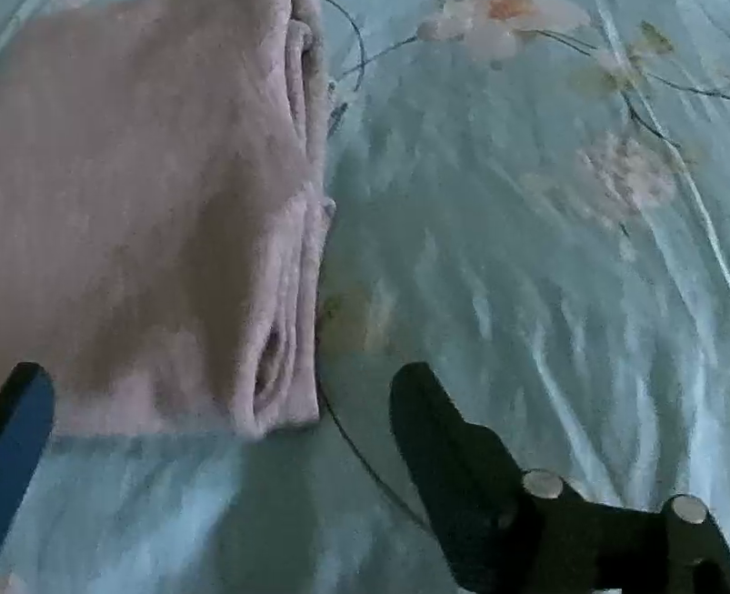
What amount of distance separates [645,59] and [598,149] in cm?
7.7

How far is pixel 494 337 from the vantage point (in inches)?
7.64

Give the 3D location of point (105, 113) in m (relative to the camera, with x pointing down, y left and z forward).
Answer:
(-0.089, 0.123, 0.239)

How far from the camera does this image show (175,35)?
254 millimetres

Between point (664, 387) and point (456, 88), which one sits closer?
point (664, 387)

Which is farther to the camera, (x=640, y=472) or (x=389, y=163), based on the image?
(x=389, y=163)

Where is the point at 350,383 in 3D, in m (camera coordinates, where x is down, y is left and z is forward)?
(0.032, 0.005, 0.206)

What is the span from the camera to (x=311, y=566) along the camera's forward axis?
0.557 ft

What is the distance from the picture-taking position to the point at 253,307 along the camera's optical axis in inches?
7.12

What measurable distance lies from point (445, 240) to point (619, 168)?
84mm

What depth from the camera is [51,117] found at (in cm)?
24.4

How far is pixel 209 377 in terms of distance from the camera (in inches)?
6.81

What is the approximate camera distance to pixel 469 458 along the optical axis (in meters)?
0.09

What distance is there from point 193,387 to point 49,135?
0.16 metres

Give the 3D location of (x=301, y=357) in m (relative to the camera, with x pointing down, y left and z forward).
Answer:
(0.022, 0.023, 0.201)

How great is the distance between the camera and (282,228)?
0.20 m

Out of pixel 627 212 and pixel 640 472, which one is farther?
pixel 627 212

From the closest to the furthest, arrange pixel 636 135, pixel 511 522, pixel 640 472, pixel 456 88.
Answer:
pixel 511 522, pixel 640 472, pixel 636 135, pixel 456 88

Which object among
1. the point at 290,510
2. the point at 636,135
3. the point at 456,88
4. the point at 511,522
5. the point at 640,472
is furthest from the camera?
the point at 456,88

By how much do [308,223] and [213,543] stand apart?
0.12m

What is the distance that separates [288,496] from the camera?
187mm

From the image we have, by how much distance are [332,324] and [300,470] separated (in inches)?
2.36

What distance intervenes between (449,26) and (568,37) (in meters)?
0.07
